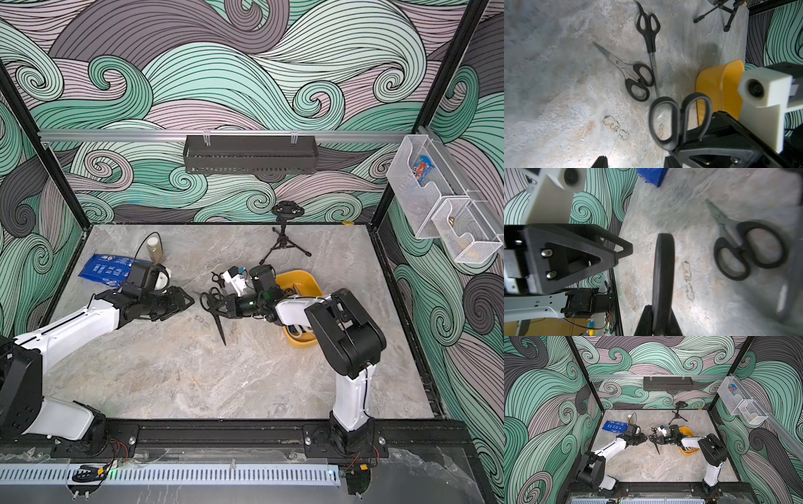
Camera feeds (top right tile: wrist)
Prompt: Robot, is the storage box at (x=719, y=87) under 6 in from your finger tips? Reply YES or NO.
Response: NO

